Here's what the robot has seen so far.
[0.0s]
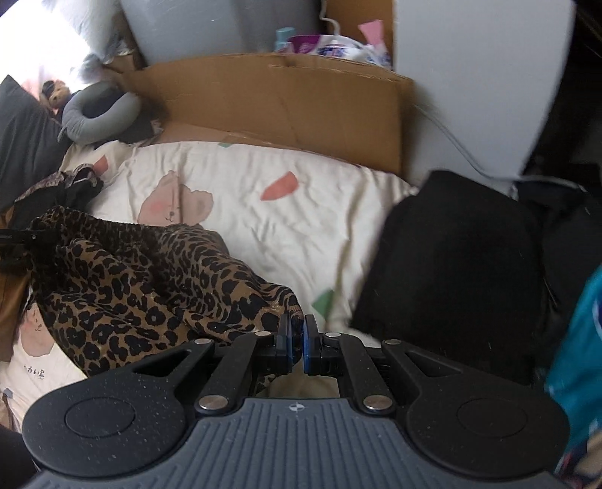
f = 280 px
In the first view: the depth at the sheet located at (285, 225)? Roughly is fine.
About 46 centimetres.
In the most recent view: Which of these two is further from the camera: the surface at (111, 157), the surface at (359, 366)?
The surface at (111, 157).
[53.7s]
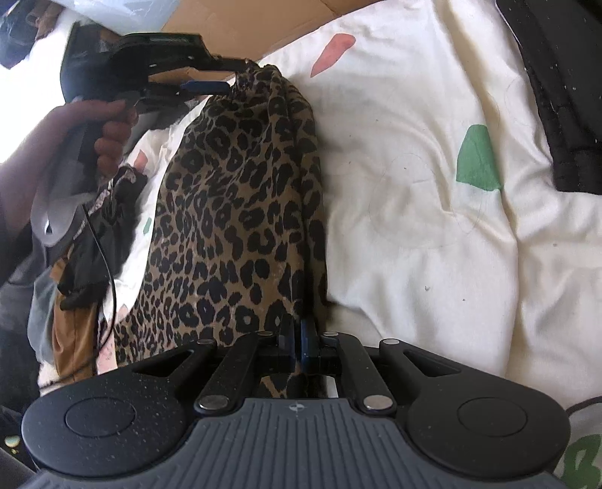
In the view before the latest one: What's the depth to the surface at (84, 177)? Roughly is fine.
About 56 centimetres.
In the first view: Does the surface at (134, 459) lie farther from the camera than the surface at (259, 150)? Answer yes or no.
No.
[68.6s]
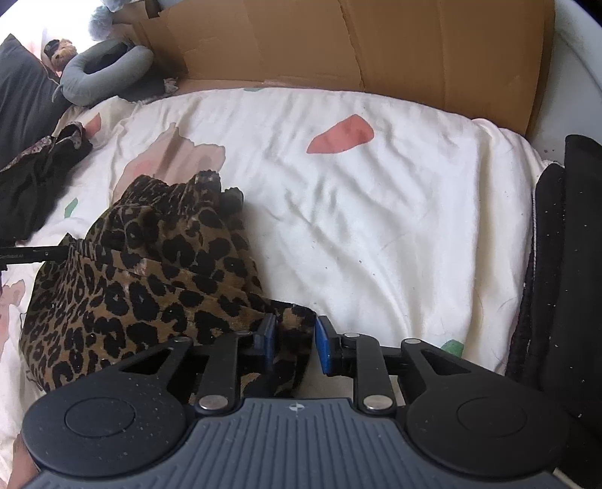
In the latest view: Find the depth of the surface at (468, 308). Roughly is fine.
About 15 centimetres.
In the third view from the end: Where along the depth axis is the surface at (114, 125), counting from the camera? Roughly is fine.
About 65 centimetres.
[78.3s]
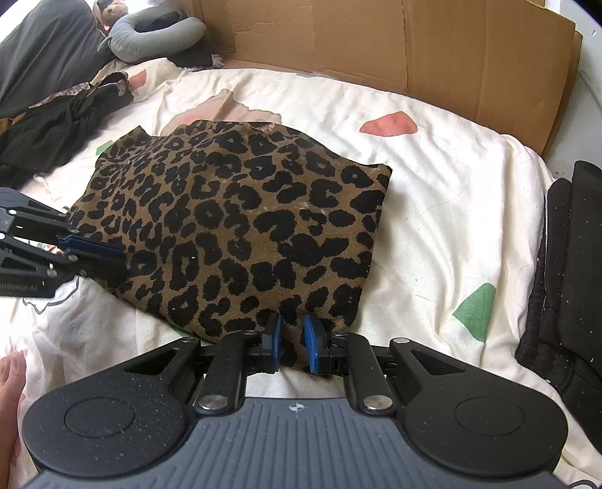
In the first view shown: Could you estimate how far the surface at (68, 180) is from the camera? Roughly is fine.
About 58 centimetres.
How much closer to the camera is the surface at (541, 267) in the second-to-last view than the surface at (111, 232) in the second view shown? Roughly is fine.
39 centimetres.
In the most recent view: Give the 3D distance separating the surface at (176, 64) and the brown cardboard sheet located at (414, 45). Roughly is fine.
About 55 centimetres.
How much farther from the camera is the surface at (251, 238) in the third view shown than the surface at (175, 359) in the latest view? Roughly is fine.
16 centimetres.
